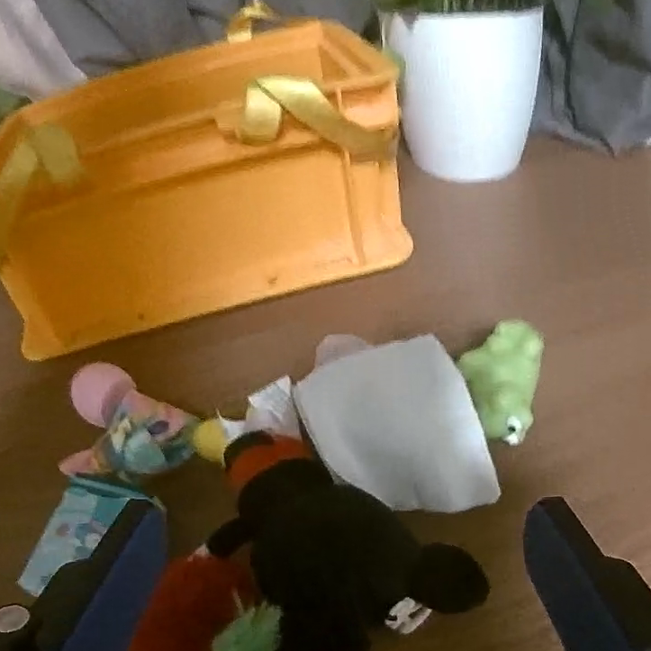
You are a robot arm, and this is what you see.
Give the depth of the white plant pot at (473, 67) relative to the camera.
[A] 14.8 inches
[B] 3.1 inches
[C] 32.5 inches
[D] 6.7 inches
[A]
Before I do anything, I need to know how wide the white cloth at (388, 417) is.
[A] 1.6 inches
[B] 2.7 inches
[B]
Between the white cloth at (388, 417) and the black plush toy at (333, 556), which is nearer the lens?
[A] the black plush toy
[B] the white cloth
[A]
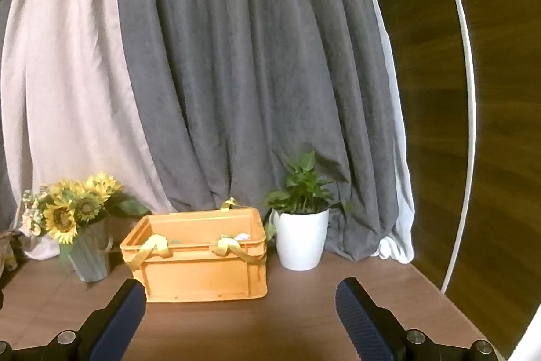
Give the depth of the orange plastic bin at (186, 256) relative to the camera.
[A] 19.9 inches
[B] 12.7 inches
[A]
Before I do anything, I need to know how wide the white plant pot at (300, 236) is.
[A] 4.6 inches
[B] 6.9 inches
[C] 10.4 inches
[A]
